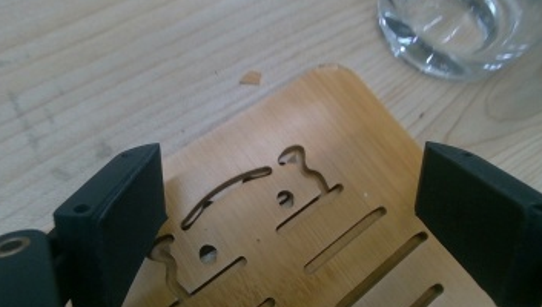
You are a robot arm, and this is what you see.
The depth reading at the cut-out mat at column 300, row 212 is 11.7 centimetres.
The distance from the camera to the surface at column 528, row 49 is 16.2 centimetres.
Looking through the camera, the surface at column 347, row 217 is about 11.6 centimetres away.
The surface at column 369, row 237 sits 11.5 centimetres from the camera.
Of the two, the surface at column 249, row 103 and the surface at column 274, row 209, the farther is the surface at column 249, row 103.
